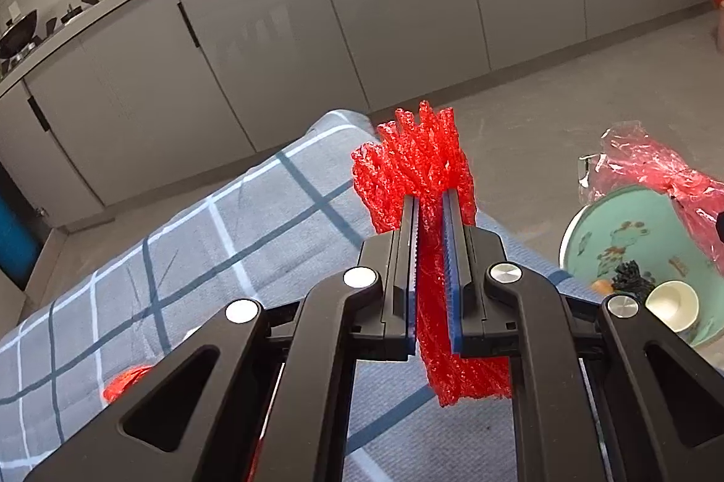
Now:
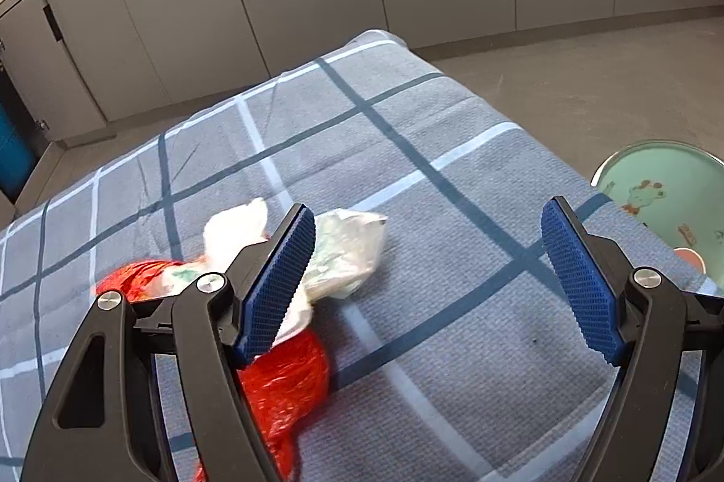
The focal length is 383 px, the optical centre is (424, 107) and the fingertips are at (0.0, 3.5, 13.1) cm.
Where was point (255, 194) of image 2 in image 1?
[230, 299]
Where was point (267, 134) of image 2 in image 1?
[237, 237]
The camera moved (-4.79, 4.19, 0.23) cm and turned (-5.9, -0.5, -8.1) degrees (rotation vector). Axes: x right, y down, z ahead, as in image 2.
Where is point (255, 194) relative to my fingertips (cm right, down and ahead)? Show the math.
Same point in image 1: (230, 299)
Lens distortion: too large to triangulate
Estimated depth ~ 28.5 cm
Right of the camera ~ -13.9 cm
Down from the camera ~ 7.1 cm
Offset = (right, down, depth) - fingertips = (-13.9, 7.1, 28.5) - (0.0, 3.5, 13.1) = (-13.9, 3.6, 15.4) cm
Between the fingers? no
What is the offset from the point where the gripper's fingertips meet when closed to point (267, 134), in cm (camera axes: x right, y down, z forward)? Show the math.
Same point in image 1: (237, 237)
Lens distortion: too large to triangulate
Estimated depth ~ 34.4 cm
Right of the camera ~ -15.0 cm
Down from the camera ~ 2.6 cm
Offset = (right, down, depth) - fingertips = (-15.0, 2.6, 34.4) - (0.0, 3.5, 13.1) = (-15.0, -0.9, 21.3) cm
Between the fingers? no
